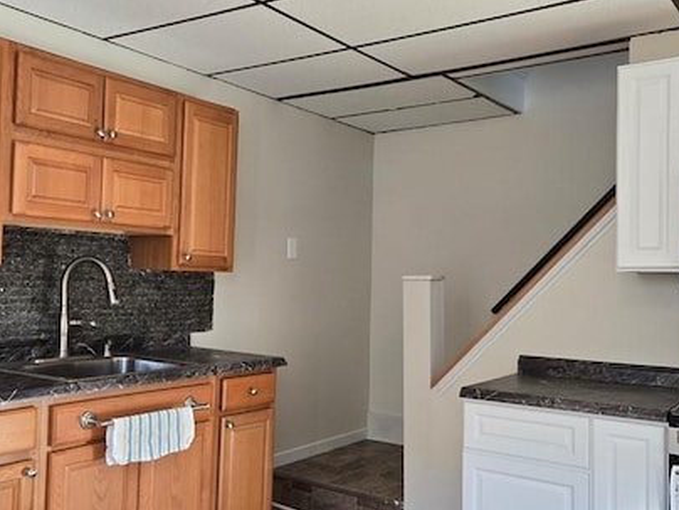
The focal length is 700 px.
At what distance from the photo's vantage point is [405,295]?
3405 millimetres

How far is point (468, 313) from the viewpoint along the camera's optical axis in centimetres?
450

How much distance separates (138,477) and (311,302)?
2029 mm

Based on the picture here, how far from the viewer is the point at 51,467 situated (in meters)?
2.20

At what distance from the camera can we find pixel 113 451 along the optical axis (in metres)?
2.33

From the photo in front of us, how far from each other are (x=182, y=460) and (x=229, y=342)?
1.15 m

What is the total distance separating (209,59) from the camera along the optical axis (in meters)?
3.34

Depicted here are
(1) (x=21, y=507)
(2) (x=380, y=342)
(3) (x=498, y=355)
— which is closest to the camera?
(1) (x=21, y=507)

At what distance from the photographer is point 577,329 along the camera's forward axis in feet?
9.81

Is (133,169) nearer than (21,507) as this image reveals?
No

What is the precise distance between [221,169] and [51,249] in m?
0.82

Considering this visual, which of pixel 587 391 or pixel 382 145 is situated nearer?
pixel 587 391

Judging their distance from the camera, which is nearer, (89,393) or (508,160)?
(89,393)

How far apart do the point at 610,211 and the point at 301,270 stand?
196 centimetres

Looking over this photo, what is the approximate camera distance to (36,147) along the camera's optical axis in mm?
2476

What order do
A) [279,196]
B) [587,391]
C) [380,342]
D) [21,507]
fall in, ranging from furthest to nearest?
[380,342] → [279,196] → [587,391] → [21,507]

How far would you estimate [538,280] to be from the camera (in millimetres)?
3079

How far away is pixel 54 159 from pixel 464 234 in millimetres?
2725

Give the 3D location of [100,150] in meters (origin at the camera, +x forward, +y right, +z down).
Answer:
(2.70, -0.92, -0.40)

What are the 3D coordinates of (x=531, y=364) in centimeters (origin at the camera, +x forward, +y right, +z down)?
(308, 84, 48)

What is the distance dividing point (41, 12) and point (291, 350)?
2281 mm

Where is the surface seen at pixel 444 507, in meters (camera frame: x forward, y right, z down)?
(3.22, 0.48, 1.16)

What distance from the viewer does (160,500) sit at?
2567 millimetres
